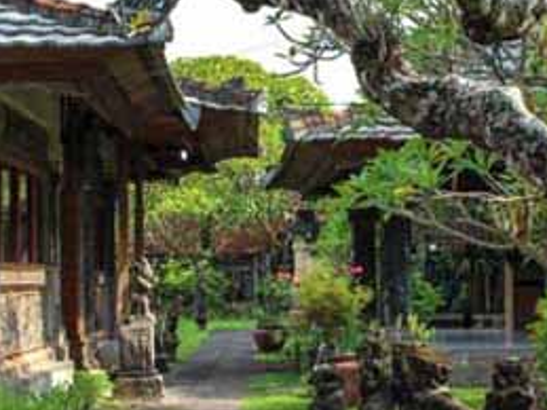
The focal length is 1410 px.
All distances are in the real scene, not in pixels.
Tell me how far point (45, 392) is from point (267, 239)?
3723 cm

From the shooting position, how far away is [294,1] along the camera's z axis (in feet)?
18.8

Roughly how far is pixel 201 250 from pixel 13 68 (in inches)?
1578

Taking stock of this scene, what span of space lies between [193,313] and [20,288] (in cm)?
3342

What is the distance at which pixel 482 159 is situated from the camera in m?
10.7

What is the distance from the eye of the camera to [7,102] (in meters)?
14.9

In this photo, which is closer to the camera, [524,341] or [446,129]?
[446,129]

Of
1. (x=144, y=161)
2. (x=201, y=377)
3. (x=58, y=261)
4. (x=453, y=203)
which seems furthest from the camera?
(x=144, y=161)

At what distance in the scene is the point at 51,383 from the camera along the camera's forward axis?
1696 centimetres

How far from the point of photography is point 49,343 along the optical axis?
1836 centimetres

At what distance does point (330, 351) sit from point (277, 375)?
223 inches

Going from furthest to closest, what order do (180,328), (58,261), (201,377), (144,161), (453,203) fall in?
(180,328), (144,161), (201,377), (58,261), (453,203)

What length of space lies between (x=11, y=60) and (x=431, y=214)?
4.18m

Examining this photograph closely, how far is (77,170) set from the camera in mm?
20510

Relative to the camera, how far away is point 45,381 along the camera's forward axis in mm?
16387

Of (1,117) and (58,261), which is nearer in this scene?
(1,117)

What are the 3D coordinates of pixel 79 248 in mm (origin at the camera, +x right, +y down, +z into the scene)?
(-2829, 637, 20813)

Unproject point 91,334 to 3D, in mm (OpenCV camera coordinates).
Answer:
(-2871, 2059, 22498)

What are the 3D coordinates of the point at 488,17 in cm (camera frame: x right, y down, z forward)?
(75, -65, 491)

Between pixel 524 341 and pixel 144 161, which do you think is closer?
pixel 524 341

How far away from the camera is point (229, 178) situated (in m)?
52.2

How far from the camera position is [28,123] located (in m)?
16.8

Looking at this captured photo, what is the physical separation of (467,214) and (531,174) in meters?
7.34
